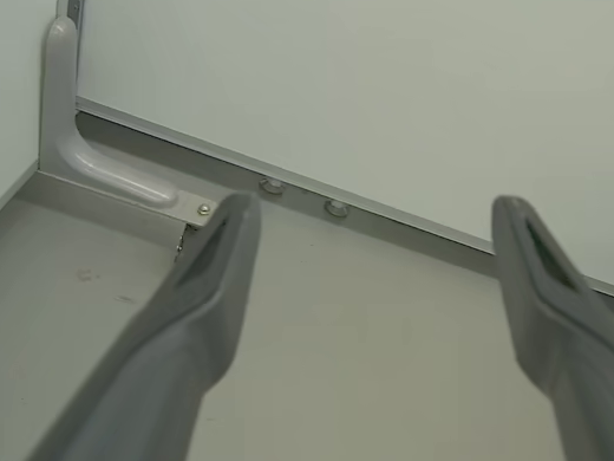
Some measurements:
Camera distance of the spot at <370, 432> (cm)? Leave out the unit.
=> 64.3
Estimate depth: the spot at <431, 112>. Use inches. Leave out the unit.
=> 27.3
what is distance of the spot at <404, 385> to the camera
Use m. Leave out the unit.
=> 0.698
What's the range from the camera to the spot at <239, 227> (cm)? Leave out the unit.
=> 9.8
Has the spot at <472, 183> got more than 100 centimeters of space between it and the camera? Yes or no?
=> no
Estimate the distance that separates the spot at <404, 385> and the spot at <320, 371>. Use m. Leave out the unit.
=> 0.105
